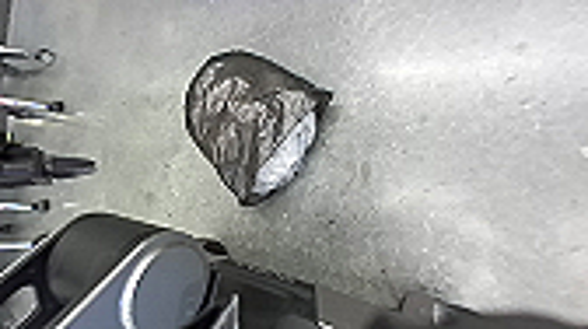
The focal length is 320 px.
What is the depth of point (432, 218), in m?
0.653
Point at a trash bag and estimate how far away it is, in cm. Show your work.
Location: (257, 106)
Endpoints: (187, 99), (303, 157)
Size in pixels = sqrt((303 - 187)^2 + (157 - 99)^2) = 130 px
True size ≈ 30.9 cm
Distance = focal length * true size / size in pixels = 320 * 30.9 / 130 = 76.1 cm
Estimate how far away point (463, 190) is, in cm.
62.9
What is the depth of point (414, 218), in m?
0.670
